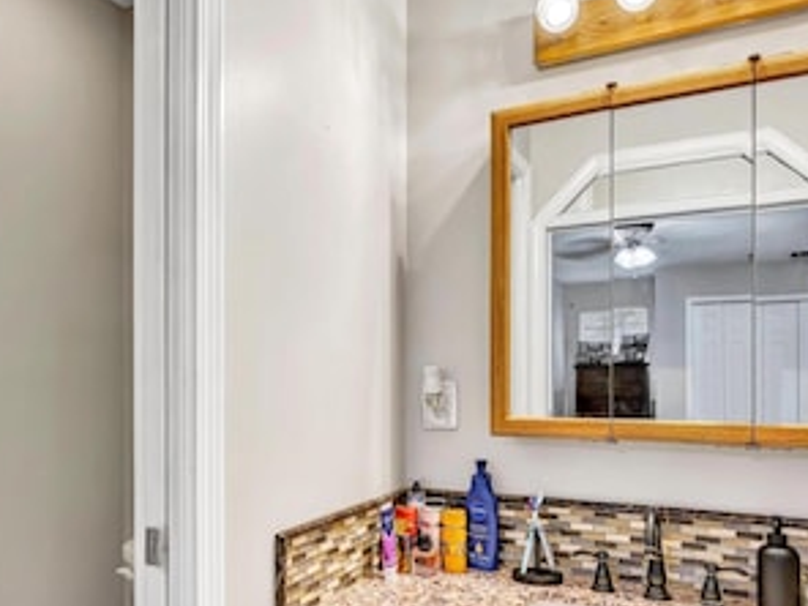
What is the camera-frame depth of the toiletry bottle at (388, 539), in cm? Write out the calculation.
Opposite edges: (388, 501), (388, 577)
Real size across the line of sight ≈ 17.0 cm
Size in pixels = 577 - 501 = 76 px
Focal length ≈ 710 px
Depth = focal length × real size / size in pixels = 710 × 17.0 / 76 = 158.8 cm
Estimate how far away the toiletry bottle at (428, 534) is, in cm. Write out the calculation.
Opposite edges: (426, 503), (426, 574)
Real size across the line of sight ≈ 16.1 cm
Size in pixels = 574 - 503 = 71 px
Depth = focal length × real size / size in pixels = 710 × 16.1 / 71 = 161.0 cm
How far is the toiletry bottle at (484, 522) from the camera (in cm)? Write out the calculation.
Opposite edges: (480, 459), (484, 571)
Real size across the line of sight ≈ 25.7 cm
Size in pixels = √((484 - 480)² + (571 - 459)²) = 112 px
Depth = focal length × real size / size in pixels = 710 × 25.7 / 112 = 162.9 cm
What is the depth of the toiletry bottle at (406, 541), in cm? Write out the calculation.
Opposite edges: (405, 500), (405, 574)
Real size across the line of sight ≈ 16.6 cm
Size in pixels = 574 - 500 = 74 px
Depth = focal length × real size / size in pixels = 710 × 16.6 / 74 = 159.3 cm
